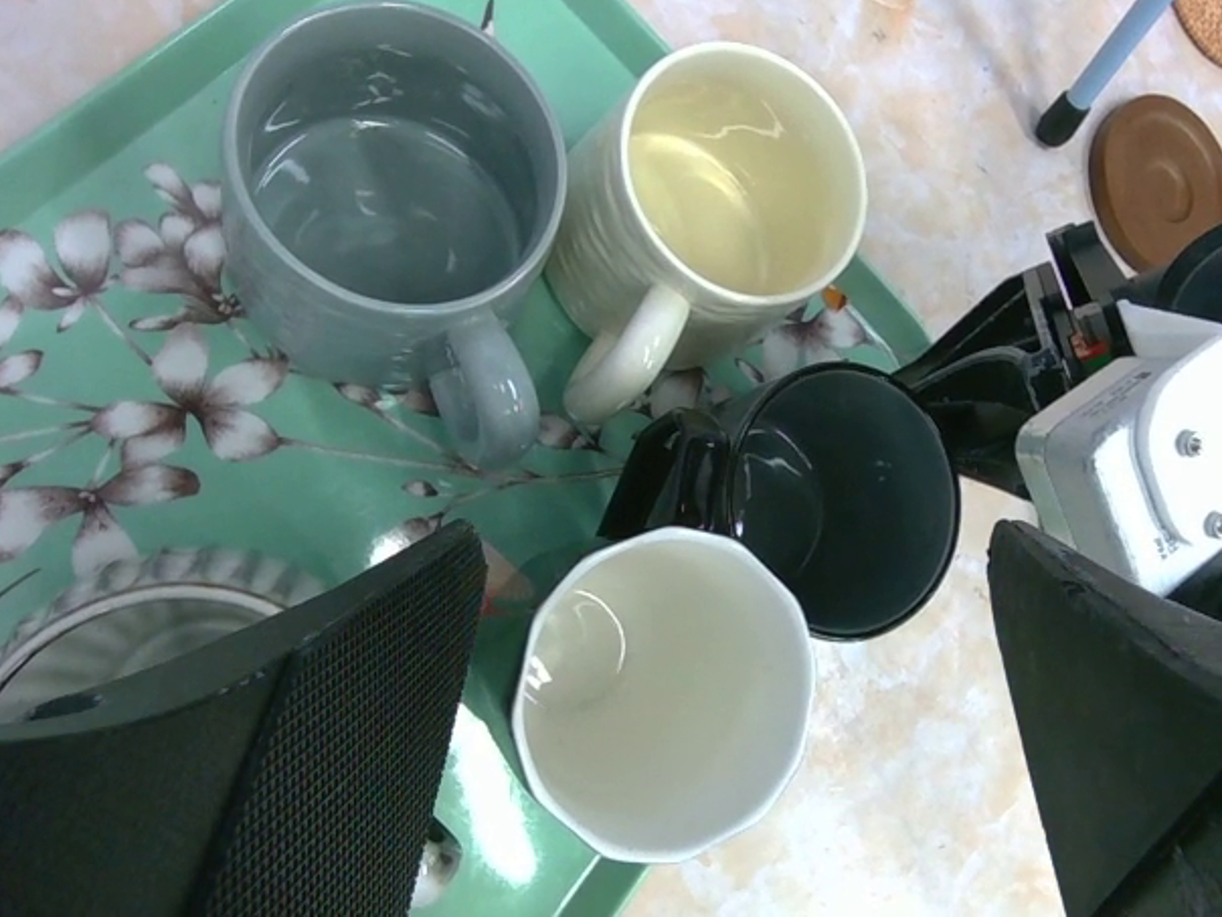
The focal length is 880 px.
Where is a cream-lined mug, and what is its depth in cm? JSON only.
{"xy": [717, 199], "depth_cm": 36.4}
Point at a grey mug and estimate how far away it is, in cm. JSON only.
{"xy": [389, 146], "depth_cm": 31.3}
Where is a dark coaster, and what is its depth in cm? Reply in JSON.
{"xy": [1164, 197], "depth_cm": 49.7}
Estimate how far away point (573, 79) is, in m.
0.354
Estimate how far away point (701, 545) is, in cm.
23.1
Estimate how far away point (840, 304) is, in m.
0.394
